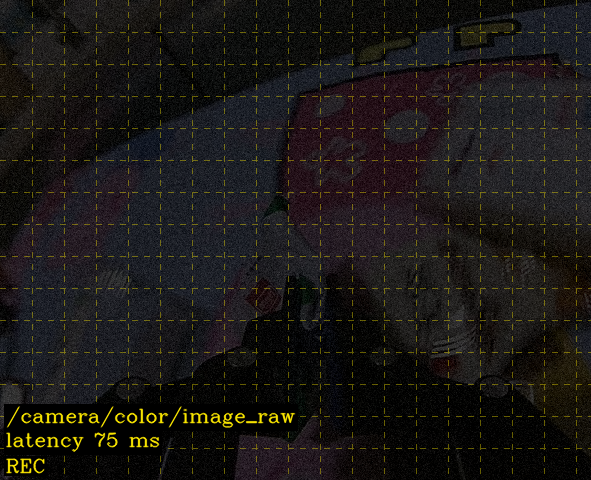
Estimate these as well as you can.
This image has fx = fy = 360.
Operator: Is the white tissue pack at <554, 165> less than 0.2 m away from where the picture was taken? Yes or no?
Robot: Yes
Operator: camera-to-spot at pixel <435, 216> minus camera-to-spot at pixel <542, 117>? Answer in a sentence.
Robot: The front-to-back separation from the spot at pixel <542, 117> back to the spot at pixel <435, 216> is 0.065 m.
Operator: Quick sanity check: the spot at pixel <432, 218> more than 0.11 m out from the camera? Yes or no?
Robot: Yes
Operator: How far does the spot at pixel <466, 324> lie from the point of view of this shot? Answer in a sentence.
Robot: From the look of it, the spot at pixel <466, 324> is 0.123 m from the camera.
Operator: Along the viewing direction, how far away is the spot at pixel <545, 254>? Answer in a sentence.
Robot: In this image, the depth of the spot at pixel <545, 254> is roughly 0.108 m.
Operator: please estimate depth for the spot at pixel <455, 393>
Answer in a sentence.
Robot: Seen from the camera, the spot at pixel <455, 393> lies at a depth of 0.070 m.
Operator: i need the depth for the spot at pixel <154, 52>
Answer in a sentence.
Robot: The camera is separated from the spot at pixel <154, 52> by 0.502 m.
